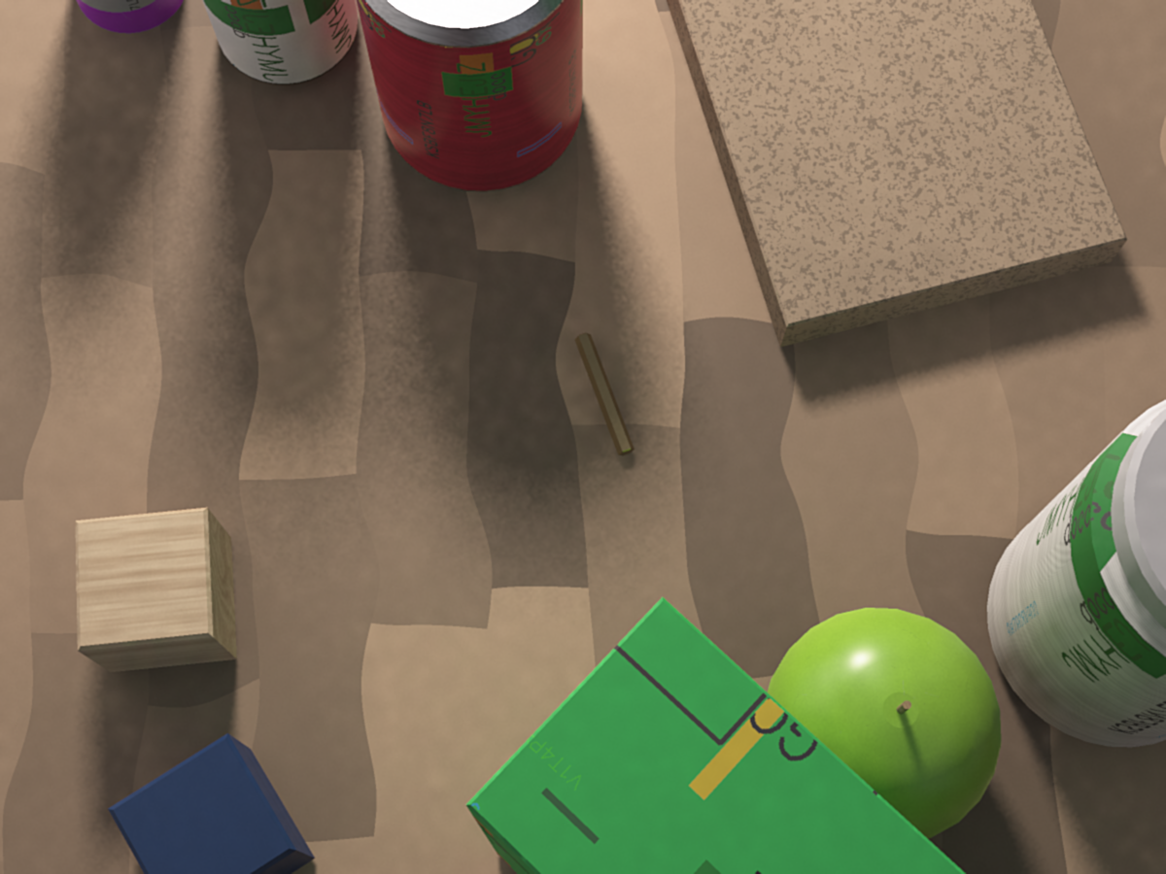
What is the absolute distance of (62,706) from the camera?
566 millimetres

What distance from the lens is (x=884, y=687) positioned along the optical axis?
50.2 centimetres

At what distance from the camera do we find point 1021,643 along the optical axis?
0.54m

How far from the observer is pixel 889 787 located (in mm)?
498

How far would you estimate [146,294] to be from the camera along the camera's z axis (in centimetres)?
61.0

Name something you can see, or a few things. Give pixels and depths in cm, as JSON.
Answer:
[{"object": "cube", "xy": [154, 590], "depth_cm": 53.5}]

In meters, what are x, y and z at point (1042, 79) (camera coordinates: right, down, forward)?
(0.165, -0.129, 0.614)

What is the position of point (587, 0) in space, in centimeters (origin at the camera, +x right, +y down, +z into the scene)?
(0.2, -16.6, 64.7)

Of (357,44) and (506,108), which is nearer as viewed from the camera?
(506,108)

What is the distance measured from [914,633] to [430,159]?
0.777 ft

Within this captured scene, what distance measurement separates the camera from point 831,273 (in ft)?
1.94

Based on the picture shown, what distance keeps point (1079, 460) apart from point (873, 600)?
0.09m

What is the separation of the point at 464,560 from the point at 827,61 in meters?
0.22

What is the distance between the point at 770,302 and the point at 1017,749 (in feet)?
0.57

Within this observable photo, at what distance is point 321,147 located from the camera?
0.63 meters

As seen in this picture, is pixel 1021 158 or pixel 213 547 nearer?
pixel 213 547

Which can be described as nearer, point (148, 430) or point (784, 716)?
point (784, 716)

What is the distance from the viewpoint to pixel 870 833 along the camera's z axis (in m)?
0.39
